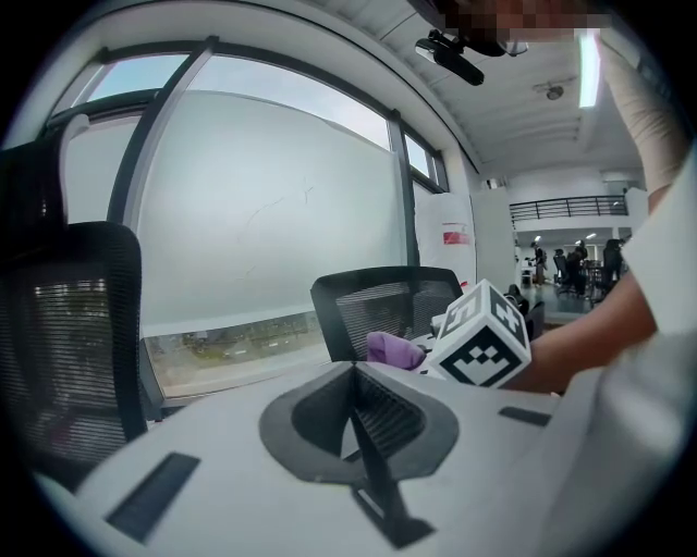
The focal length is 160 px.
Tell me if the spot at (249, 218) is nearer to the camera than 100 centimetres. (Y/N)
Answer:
Y
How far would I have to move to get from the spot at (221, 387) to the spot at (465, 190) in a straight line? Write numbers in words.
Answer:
two hundred seventy-eight centimetres
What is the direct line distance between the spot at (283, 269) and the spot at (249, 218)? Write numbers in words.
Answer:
thirty centimetres
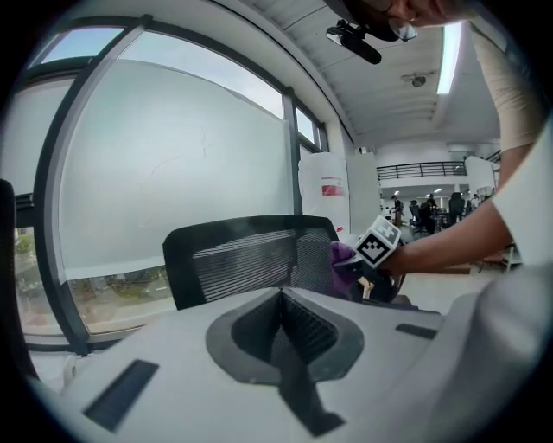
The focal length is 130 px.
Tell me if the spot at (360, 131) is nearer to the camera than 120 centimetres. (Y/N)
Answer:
N
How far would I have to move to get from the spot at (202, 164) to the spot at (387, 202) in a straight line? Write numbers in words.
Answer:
eight hundred fifty-six centimetres
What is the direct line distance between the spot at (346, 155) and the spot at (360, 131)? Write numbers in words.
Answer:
one hundred thirty-four centimetres
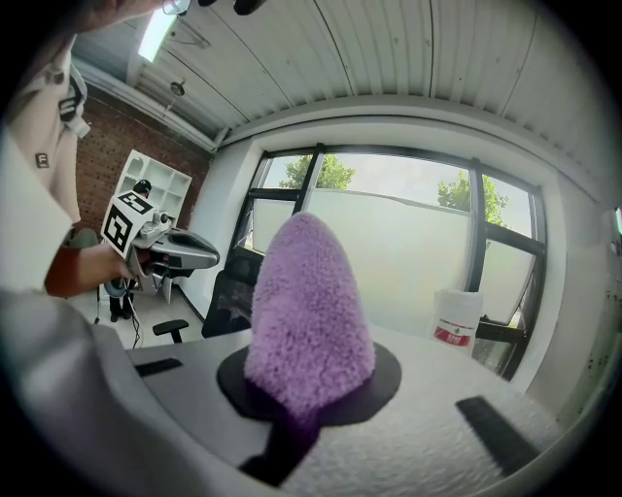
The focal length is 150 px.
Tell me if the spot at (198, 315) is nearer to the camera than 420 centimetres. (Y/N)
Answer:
Y
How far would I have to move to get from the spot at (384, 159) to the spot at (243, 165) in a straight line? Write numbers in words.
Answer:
one hundred eighty-one centimetres
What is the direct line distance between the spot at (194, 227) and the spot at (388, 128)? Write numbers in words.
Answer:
three hundred two centimetres
